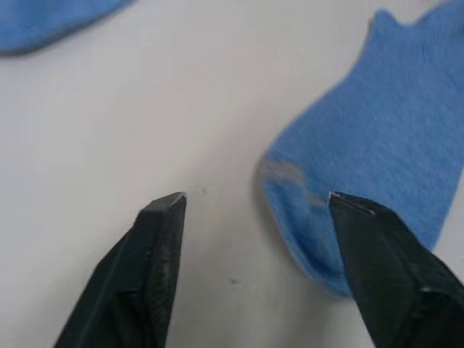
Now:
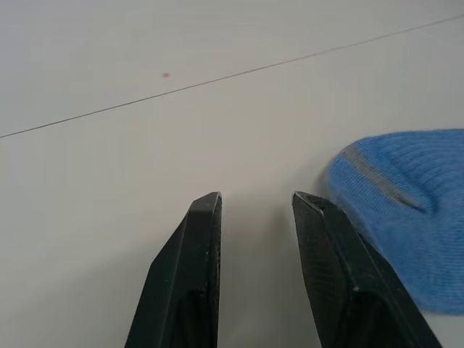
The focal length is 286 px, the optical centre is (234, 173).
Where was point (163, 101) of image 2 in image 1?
out of view
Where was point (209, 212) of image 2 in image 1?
on the gripper
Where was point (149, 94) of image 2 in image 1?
out of view
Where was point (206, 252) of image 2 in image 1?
on the gripper
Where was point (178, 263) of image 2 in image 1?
on the gripper
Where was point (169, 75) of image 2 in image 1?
out of view
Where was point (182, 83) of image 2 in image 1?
out of view
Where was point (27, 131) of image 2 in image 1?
out of view
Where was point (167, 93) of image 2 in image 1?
out of view
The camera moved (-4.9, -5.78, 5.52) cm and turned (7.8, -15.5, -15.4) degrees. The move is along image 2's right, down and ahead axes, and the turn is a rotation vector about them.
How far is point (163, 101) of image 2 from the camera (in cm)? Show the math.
Same point in image 1: out of view, so can't triangulate
Estimated depth ≈ 15.5 cm
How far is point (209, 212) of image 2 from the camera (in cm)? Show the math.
Same point in image 1: it moves with the camera, so can't triangulate
Estimated depth ≈ 7.7 cm
